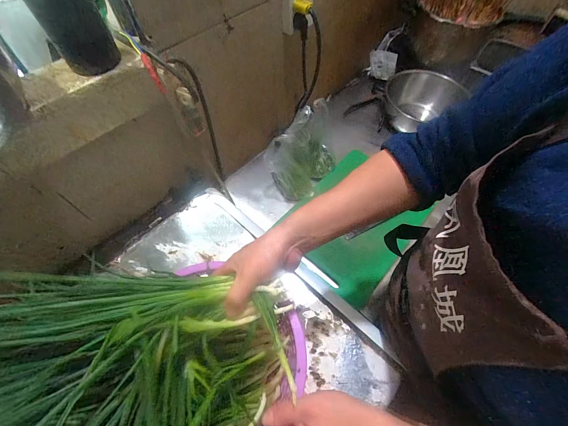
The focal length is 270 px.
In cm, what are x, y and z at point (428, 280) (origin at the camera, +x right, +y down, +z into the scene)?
(18.9, 8.9, 34.8)

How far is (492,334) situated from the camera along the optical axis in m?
0.229

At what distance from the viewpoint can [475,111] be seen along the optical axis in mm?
326

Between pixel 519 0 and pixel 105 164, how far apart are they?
4.631 ft

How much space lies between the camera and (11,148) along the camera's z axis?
0.440 m

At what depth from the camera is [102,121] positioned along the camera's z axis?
0.527m

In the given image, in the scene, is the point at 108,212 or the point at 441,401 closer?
the point at 441,401

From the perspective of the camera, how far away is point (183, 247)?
0.682 m

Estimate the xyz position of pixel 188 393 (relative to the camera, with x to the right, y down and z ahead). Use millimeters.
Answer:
(-119, 225, 341)

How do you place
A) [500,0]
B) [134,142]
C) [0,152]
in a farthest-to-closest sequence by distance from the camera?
1. [500,0]
2. [134,142]
3. [0,152]

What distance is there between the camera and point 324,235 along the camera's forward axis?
384 mm

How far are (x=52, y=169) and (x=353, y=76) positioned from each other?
1103 mm

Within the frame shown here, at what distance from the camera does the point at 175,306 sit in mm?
331

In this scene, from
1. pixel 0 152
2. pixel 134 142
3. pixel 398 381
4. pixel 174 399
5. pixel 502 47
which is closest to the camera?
pixel 174 399

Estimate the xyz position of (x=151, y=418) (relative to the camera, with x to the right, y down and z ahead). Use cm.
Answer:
(-15.5, 24.0, 32.1)

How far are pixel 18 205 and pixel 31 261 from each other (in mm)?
141

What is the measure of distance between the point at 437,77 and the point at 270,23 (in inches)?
25.13

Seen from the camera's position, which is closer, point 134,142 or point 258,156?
point 134,142

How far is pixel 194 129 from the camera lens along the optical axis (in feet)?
2.183

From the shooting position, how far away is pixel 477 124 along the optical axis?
331 mm

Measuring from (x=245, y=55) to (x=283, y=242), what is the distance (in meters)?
0.618

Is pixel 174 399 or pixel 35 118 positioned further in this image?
pixel 35 118

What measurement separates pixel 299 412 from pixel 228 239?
440mm
